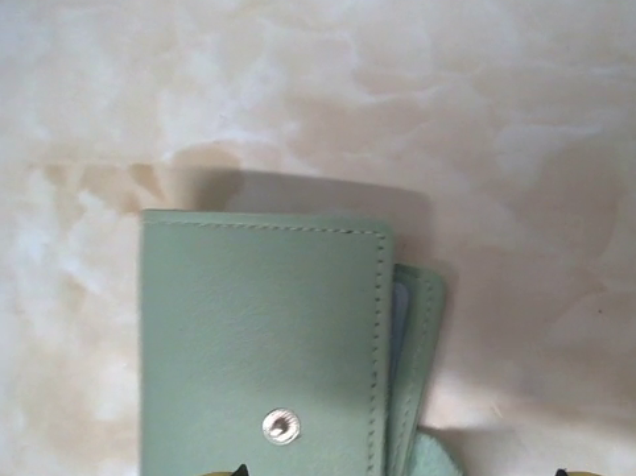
To crop the sage-green wallet at [288, 339] out of the photo while keeping the silver snap at [280, 427], which edge should you trim from: bottom or top? -> top
In OpenGL-style texture coordinates with v = 0 at the bottom of the image, which has the greater v, the sage-green wallet at [288, 339] or the silver snap at [280, 427]? -> the sage-green wallet
